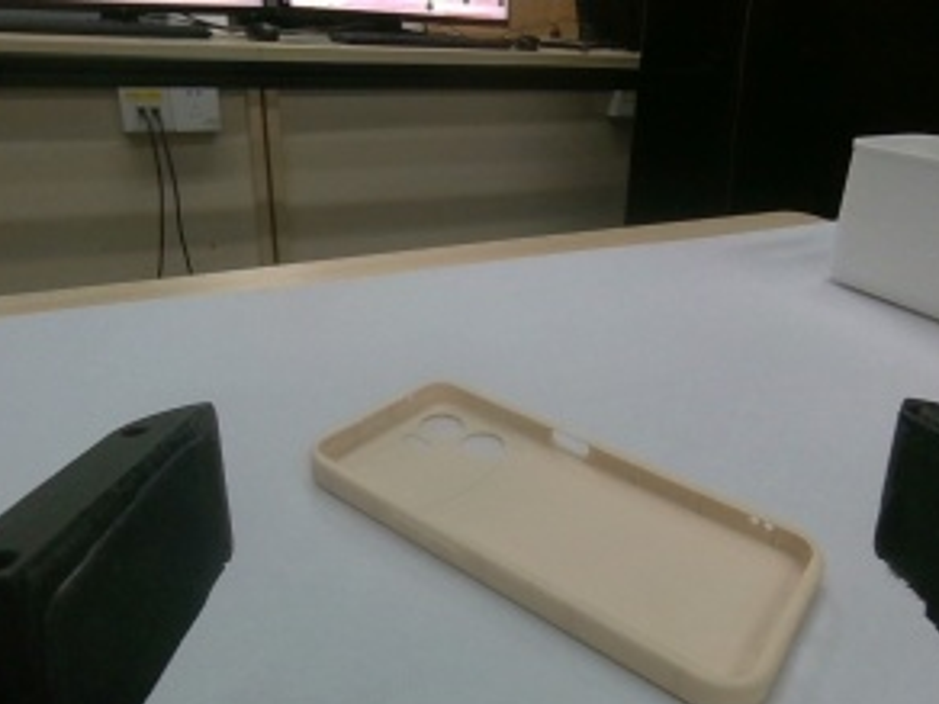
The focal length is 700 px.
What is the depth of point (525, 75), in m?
1.242
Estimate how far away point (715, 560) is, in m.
0.229
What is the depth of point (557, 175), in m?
1.800
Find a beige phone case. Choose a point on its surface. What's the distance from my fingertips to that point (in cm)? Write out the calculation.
Where the fingertips would meet: pixel (546, 426), depth ≈ 11.2 cm
Beige phone case: pixel (673, 580), depth ≈ 21.9 cm
Forward = object depth − fingertip depth = 21.9 − 11.2 = 10.7 cm
Right of the fingertips ≈ 5.0 cm
Down from the fingertips ≈ 5.5 cm
Total distance = √(forward² + right² + down²) = √(10.7² + 5.0² + 5.5²) = 13.0 cm
